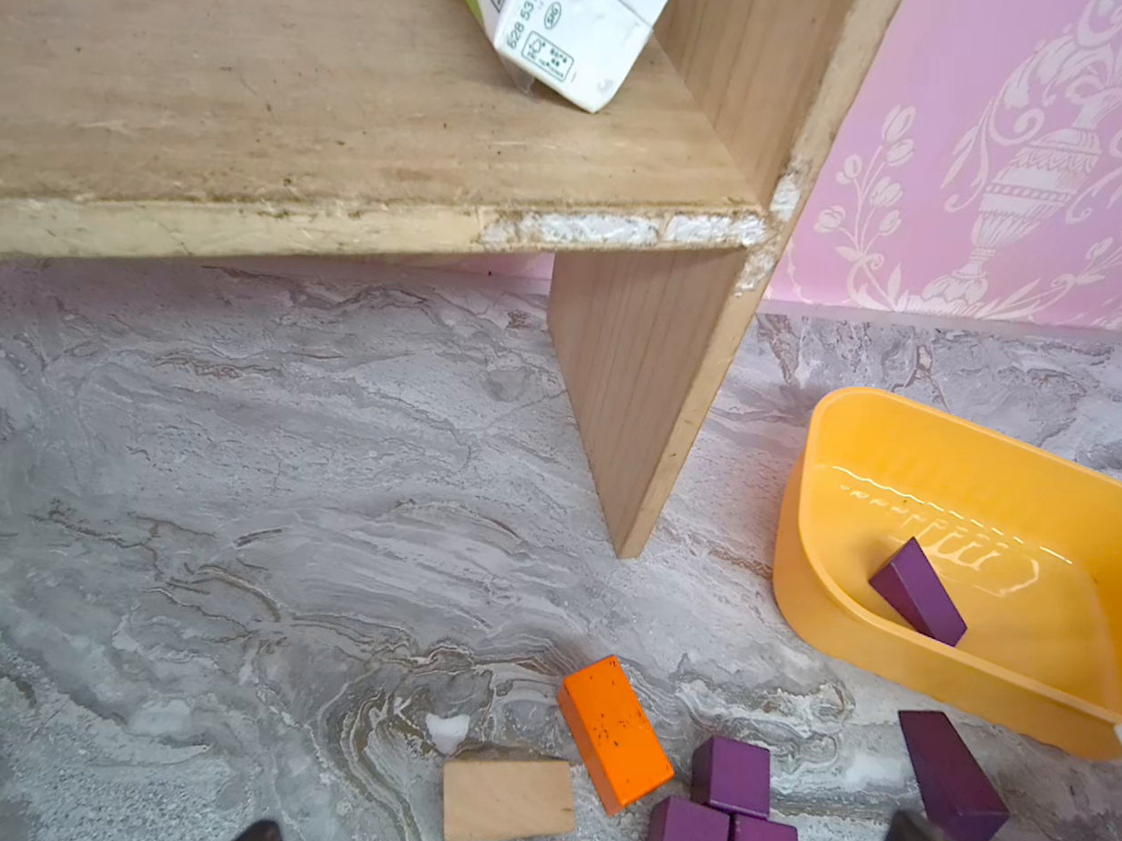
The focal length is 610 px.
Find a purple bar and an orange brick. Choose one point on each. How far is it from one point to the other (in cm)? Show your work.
Purple bar: at (951, 778), depth ≈ 31.3 cm
Orange brick: at (614, 730), depth ≈ 28.3 cm
Gap across the image ≈ 17.9 cm
Depth gap = 31.3 - 28.3 = 3.0 cm
Distance = √(gap across the image² + depth gap²) = √(17.9² + 3.0²) = 18.1 cm
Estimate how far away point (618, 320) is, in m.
0.324
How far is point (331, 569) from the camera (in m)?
0.331
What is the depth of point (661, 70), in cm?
23.1
